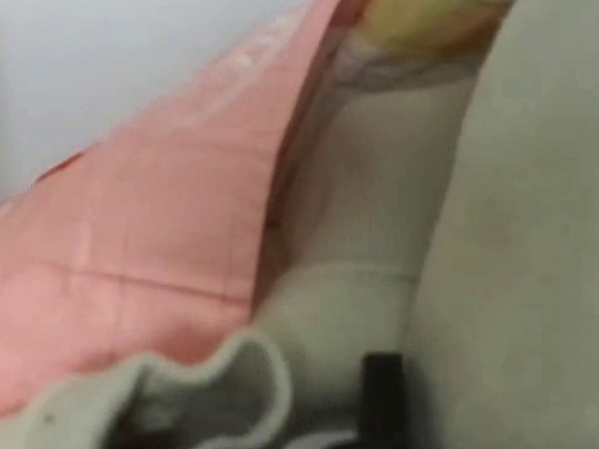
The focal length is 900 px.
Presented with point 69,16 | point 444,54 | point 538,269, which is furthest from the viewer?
point 69,16

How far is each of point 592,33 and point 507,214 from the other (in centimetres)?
3.3

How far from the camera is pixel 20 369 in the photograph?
0.573 feet

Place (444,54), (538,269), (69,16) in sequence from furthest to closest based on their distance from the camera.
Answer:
(69,16), (444,54), (538,269)

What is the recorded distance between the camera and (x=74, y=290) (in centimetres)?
17.7

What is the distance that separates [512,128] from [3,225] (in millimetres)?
107

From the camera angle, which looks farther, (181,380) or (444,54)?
(444,54)

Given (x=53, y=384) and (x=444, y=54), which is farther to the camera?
(x=444, y=54)

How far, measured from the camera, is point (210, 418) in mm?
161

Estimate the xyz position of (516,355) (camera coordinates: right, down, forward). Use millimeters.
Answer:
(35, 21, 141)

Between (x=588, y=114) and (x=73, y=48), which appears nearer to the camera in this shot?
(x=588, y=114)

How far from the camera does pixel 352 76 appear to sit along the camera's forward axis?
0.690 feet

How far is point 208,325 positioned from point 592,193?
0.075 meters

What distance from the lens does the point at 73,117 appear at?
1.072 ft

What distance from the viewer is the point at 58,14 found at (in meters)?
0.304

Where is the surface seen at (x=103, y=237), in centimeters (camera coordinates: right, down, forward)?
(-3.8, 0.3, 18.1)

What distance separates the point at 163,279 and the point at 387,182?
0.171ft

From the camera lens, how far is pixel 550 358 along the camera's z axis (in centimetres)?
13.9

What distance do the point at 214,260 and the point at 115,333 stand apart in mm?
23

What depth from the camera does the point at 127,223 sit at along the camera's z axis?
181 millimetres

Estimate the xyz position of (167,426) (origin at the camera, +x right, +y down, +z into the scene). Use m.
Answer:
(-0.023, 0.036, 0.159)

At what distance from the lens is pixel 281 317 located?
171 mm

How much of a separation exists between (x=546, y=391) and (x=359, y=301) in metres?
0.046
